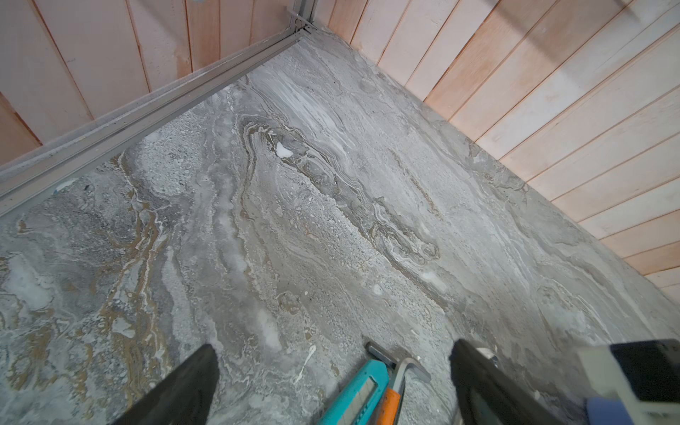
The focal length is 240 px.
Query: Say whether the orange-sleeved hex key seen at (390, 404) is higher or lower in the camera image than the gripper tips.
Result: Lower.
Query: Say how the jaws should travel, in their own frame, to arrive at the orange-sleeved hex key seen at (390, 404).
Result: 1.9 in right, 5.0 in down and 1.9 in forward.
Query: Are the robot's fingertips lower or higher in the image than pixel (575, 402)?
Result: Higher.
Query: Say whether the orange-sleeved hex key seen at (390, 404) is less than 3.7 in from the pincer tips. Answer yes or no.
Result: No.
